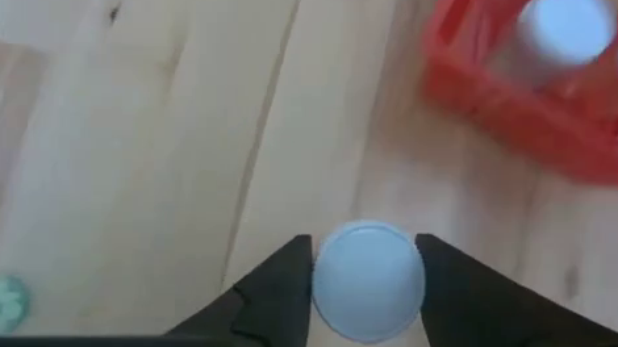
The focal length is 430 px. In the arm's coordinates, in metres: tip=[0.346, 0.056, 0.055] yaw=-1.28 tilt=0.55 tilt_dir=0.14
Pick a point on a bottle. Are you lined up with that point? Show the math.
Bottle: pixel (368, 281)
Spot straight below the gripper: (364, 249)
Error right in the image: about -0.002 m
Error up in the image: about -0.007 m
Image right, in the arm's axes = (cos(yaw), sin(yaw)) = (cos(-1.28), sin(-1.28)) = (0.287, -0.958)
Image up, in the arm's axes = (-sin(yaw), cos(yaw)) = (0.958, 0.287)
Move = error right * image right + error up * image up = -0.002 * (0.287, -0.958) + (-0.007) * (0.958, 0.287) = (-0.007, 0.000) m
Goal = tip + move = (0.346, 0.056) + (-0.007, 0.000) = (0.339, 0.056) m
Distance to move = sqrt((-0.007)^2 + 0.000^2) = 0.007 m
Lined up (within 0.02 m)? 0.007 < 0.02, so yes
